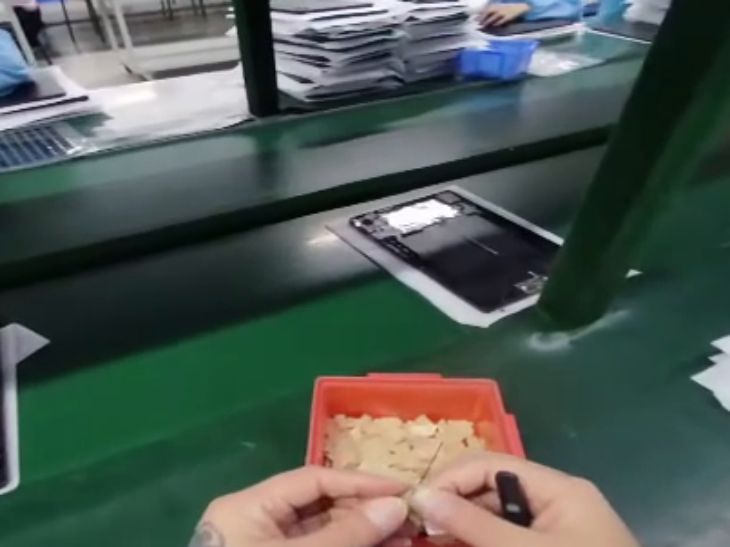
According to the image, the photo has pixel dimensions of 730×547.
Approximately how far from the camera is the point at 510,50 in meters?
1.166

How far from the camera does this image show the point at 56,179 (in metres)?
0.915

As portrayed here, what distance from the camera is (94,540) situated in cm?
35.3

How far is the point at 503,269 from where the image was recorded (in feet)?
2.039

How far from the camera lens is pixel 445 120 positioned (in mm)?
1189

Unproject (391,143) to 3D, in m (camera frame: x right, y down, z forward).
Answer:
(0.050, -0.345, 1.164)

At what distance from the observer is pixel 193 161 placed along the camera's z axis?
3.275 ft

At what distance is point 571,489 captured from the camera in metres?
0.264

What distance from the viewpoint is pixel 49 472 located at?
1.310 feet

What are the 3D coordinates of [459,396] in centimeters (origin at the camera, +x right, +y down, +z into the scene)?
(6.3, 11.2, 40.3)

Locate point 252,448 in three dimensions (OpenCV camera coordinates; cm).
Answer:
(-8.4, 17.0, 41.6)

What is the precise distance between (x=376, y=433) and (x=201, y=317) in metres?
0.231

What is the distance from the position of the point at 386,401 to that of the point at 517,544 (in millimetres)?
176

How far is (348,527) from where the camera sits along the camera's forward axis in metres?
0.230
